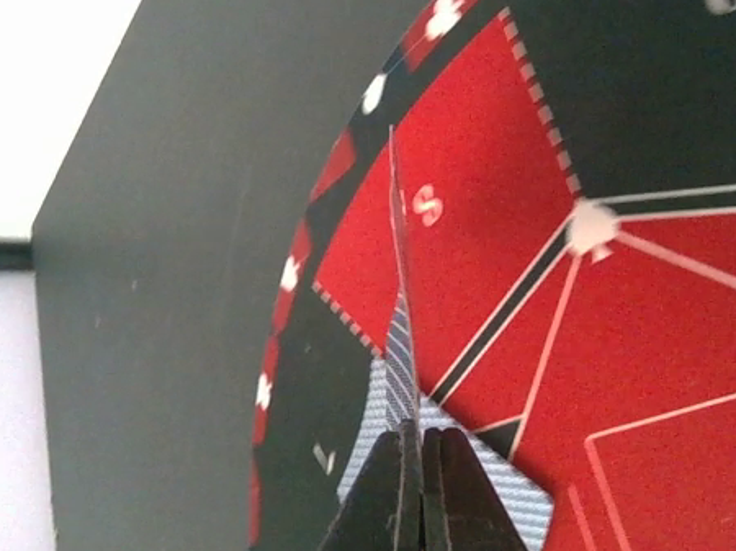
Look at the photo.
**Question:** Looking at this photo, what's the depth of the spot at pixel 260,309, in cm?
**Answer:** 31.3cm

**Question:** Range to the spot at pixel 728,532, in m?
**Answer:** 0.143m

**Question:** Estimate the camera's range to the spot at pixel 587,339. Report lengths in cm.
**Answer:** 17.1cm

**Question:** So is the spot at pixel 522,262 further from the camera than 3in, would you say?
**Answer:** yes

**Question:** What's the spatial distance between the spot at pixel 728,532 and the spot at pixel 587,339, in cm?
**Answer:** 5.5cm

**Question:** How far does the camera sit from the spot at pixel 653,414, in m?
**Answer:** 0.157m

